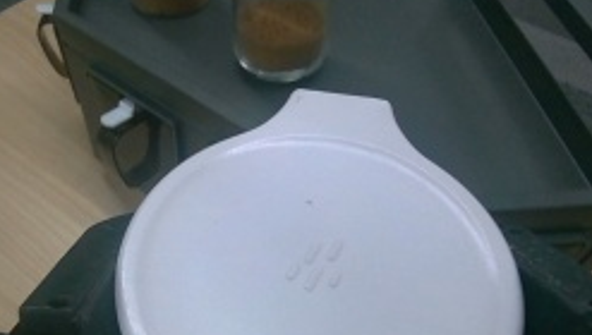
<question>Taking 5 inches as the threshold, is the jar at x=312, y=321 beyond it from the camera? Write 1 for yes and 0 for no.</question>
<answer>0</answer>
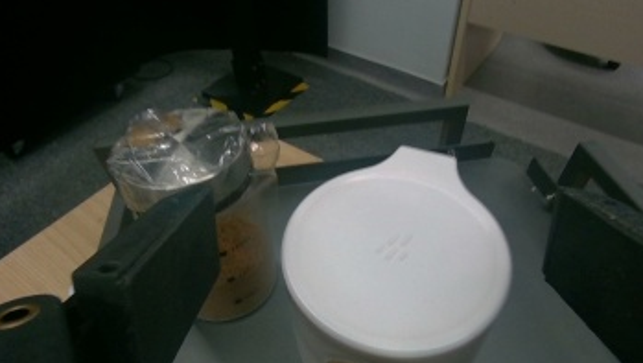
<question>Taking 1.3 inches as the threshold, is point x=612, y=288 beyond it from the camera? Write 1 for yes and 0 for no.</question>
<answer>1</answer>
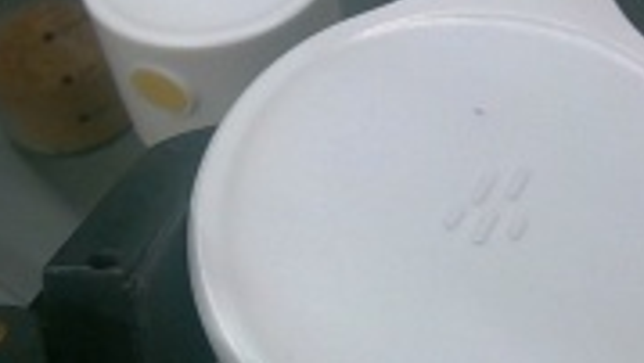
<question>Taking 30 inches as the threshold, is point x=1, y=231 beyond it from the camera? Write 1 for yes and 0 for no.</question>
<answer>0</answer>
